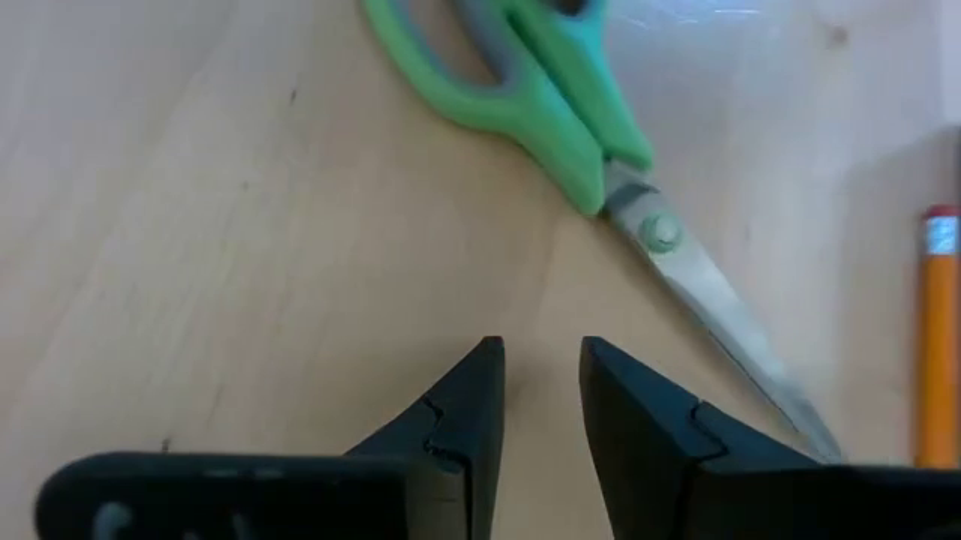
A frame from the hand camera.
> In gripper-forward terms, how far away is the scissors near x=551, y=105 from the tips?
around 35 millimeters
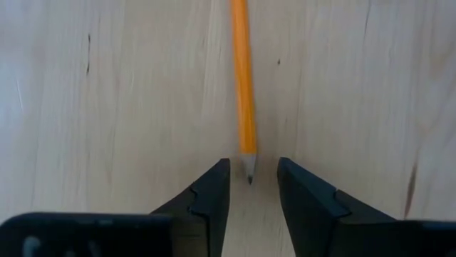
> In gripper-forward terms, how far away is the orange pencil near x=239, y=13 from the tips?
around 23 millimeters
